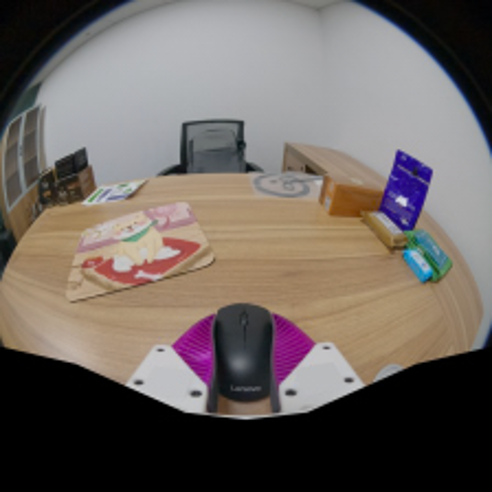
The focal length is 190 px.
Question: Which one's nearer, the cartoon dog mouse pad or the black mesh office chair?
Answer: the cartoon dog mouse pad

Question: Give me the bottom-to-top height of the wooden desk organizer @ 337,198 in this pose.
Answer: about 7 cm

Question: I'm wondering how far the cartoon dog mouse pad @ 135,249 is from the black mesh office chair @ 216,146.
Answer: about 97 cm

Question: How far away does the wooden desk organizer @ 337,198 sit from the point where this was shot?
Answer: about 37 cm

